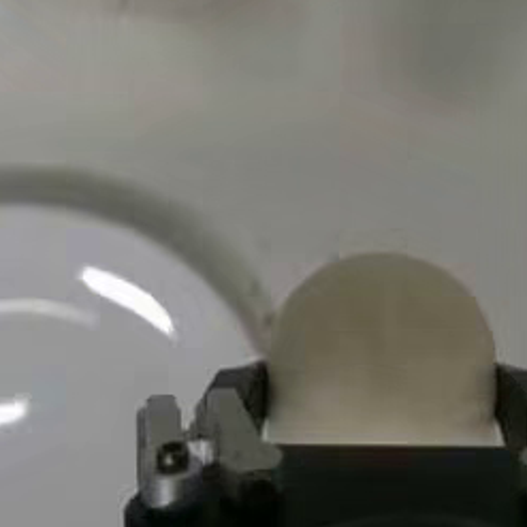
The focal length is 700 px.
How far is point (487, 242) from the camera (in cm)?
48.9
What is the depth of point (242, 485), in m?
0.14
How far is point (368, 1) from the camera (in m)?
0.48
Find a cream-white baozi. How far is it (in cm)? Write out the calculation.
Position in the image: (380, 344)
Edges: (269, 348), (493, 348)
Span in the image = 493 - 269 = 224 px
Actual span ≈ 7.0 cm
Distance from the camera = focal length * actual span / span in the image = 700 * 7.0 / 224 = 21.9 cm
